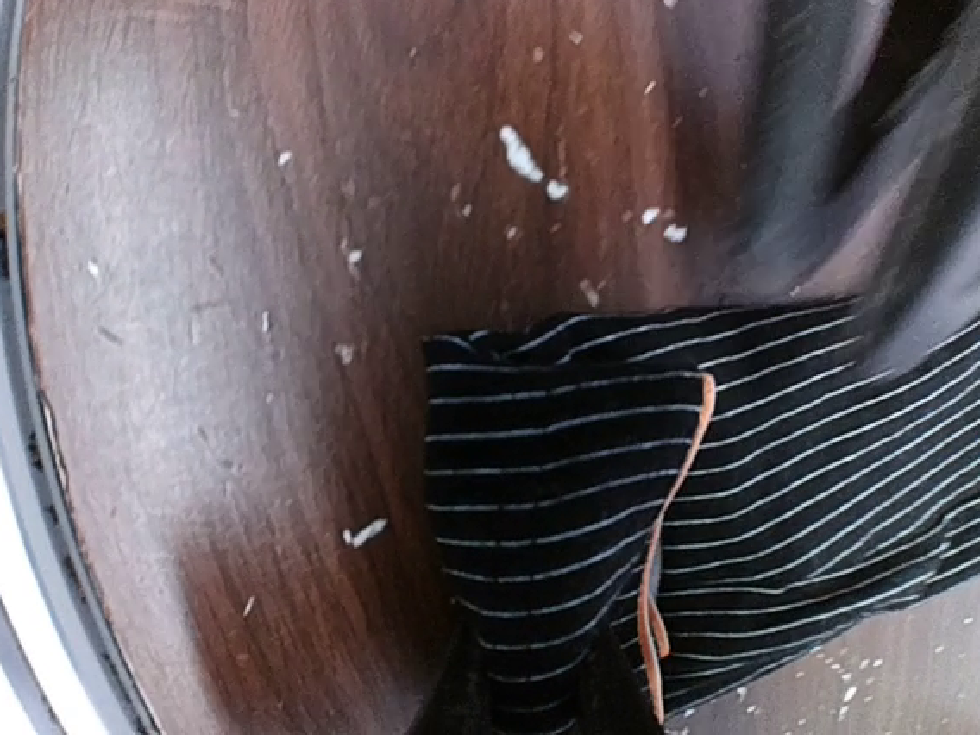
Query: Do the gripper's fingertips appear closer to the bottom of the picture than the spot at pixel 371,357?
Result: yes
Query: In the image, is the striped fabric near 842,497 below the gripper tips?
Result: no
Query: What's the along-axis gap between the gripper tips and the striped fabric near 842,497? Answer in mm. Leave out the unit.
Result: 38
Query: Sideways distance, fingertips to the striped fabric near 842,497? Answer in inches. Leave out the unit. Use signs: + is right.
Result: +3.1
